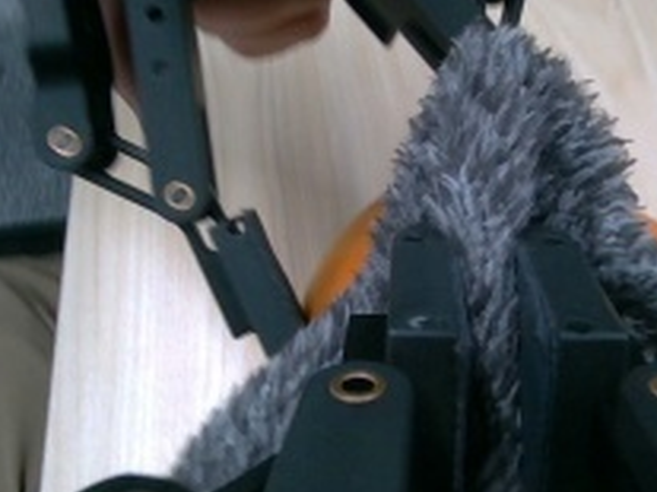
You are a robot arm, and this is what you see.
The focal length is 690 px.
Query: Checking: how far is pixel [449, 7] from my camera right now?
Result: Roughly 13.2 centimetres.
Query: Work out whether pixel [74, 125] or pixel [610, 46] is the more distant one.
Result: Pixel [610, 46] is deeper.
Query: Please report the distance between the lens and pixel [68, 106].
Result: 12.9 centimetres.
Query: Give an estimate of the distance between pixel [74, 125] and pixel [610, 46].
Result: My estimate is 27.4 centimetres.
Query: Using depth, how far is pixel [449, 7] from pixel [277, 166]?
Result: I get 16.6 centimetres.
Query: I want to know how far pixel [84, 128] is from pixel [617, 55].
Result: Estimated: 27.0 centimetres.
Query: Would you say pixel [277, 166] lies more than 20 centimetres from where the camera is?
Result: Yes.
